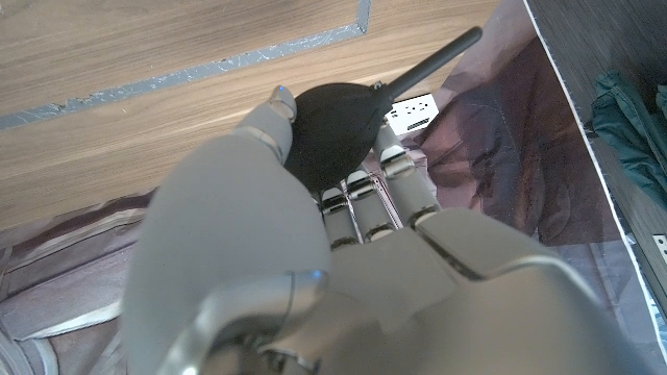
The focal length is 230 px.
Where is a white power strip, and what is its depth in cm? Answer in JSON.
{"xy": [413, 114], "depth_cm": 50.8}
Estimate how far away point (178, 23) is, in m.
0.233
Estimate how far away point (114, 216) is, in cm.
50.0
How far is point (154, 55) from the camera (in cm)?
25.5
